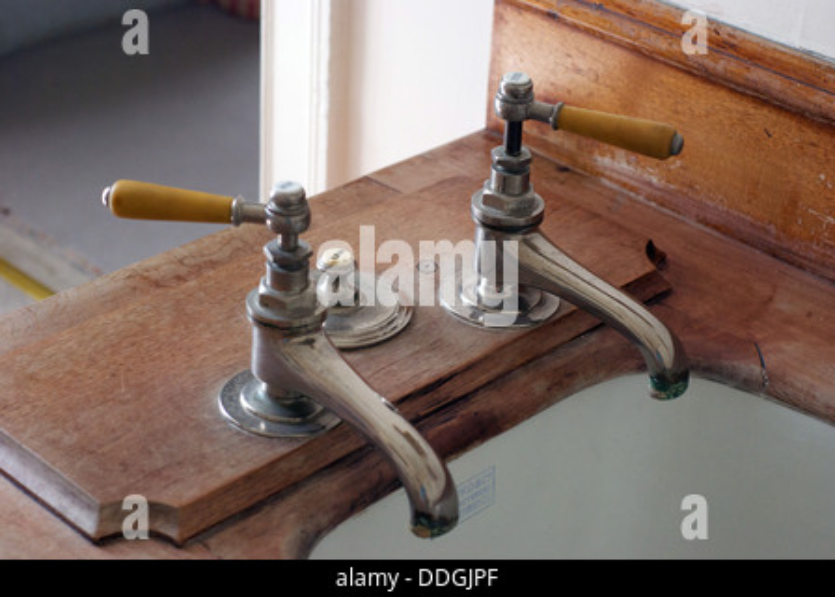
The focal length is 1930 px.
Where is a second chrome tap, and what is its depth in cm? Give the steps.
Location: (539, 260)
Endpoints: (502, 81), (658, 398)
Size in the image = √((658 − 502)² + (398 − 81)²) = 353 px
Actual size ≈ 18.2 cm
Depth = focal length × actual size ÷ size in the image = 1930 × 18.2 ÷ 353 = 99.5 cm
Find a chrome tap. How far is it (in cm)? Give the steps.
Location: (302, 349)
Endpoints: (131, 181), (440, 532)
Size in the image = √((440 − 131)² + (532 − 181)²) = 468 px
Actual size ≈ 21.8 cm
Depth = focal length × actual size ÷ size in the image = 1930 × 21.8 ÷ 468 = 89.9 cm
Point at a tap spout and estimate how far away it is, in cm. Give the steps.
Location: (362, 413)
Endpoints: (254, 321), (457, 513)
Size in the image = √((457 − 254)² + (513 − 321)²) = 279 px
Actual size ≈ 12.8 cm
Depth = focal length × actual size ÷ size in the image = 1930 × 12.8 ÷ 279 = 88.5 cm
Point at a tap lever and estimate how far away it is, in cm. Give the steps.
Location: (580, 122)
Endpoints: (496, 101), (683, 146)
Size in the image = √((683 − 496)² + (146 − 101)²) = 192 px
Actual size ≈ 9.6 cm
Depth = focal length × actual size ÷ size in the image = 1930 × 9.6 ÷ 192 = 96.5 cm
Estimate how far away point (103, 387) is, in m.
0.946
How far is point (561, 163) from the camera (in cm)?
121.4
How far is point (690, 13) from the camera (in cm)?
108.5
